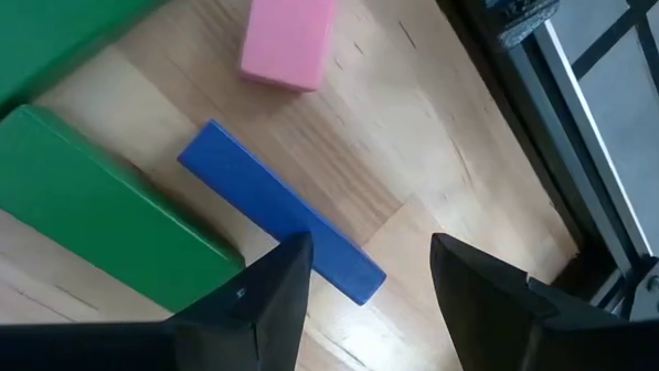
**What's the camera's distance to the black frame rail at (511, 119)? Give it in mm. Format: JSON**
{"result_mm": 149}

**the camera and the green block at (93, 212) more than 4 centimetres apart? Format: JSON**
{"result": true}

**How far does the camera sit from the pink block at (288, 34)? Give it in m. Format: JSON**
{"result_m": 0.103}

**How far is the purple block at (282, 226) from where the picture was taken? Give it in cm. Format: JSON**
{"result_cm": 10.8}

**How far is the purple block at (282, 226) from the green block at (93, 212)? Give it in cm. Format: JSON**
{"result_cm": 5.0}

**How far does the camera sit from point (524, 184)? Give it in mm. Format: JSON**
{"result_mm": 163}

